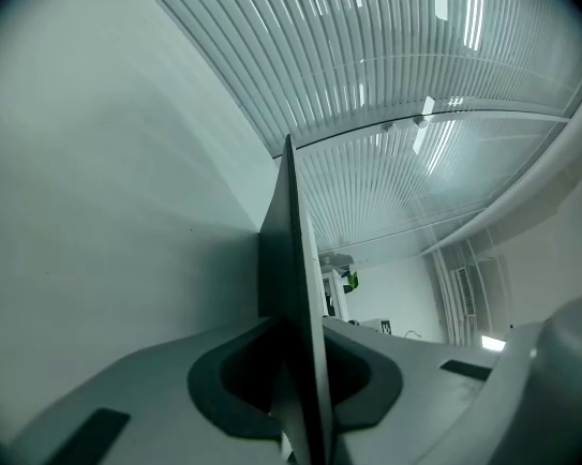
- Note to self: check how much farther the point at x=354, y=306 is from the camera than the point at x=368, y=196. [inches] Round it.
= 110
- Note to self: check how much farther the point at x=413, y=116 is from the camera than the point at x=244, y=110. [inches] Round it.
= 2
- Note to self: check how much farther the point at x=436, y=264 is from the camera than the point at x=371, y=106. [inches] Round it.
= 100
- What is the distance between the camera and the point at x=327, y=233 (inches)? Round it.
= 49
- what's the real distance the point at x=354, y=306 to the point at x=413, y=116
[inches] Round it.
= 162
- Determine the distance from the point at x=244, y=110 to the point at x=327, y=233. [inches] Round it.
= 42
